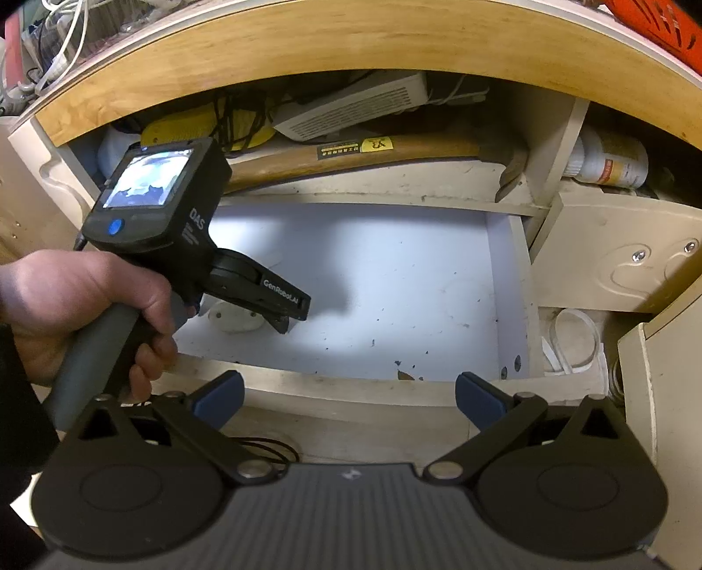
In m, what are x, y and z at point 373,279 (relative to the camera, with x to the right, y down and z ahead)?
(0.023, -0.017, 0.297)

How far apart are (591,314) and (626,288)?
9.9 cm

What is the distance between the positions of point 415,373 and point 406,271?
3.80 inches

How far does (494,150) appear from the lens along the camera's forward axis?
0.23m

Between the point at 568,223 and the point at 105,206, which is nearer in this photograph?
the point at 105,206

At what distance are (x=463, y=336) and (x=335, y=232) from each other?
16.1 centimetres

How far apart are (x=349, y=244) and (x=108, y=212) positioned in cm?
22.3

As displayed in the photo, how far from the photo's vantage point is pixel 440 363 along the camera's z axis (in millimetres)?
255

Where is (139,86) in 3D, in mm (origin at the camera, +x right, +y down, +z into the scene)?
(-136, -139, 145)

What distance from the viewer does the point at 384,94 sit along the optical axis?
0.21 m

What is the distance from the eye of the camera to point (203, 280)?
0.572ft

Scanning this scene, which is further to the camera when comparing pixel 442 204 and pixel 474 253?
pixel 474 253

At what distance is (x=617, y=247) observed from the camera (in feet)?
0.66

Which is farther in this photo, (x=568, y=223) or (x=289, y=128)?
(x=289, y=128)

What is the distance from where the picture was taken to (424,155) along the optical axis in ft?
0.79

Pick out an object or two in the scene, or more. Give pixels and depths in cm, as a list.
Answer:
- white bottle (612, 162): 18.8 cm
- white box (351, 109): 23.6 cm

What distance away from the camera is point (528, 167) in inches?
8.70

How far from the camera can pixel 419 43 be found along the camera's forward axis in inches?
4.76
